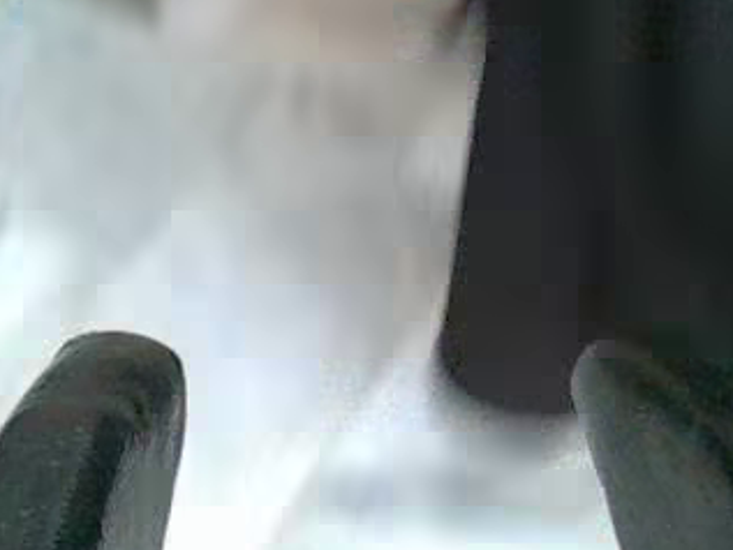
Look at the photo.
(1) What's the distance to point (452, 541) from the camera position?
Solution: Around 0.804 m
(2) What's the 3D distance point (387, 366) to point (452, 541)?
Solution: Around 0.174 m
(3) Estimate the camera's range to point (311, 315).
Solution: Around 0.926 m
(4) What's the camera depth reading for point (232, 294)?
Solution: Around 0.954 m
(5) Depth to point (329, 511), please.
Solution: Around 0.830 m
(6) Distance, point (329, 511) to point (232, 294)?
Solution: Around 0.251 m
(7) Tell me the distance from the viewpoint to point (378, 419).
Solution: Around 0.863 m
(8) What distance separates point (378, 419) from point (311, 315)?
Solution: Around 0.131 m
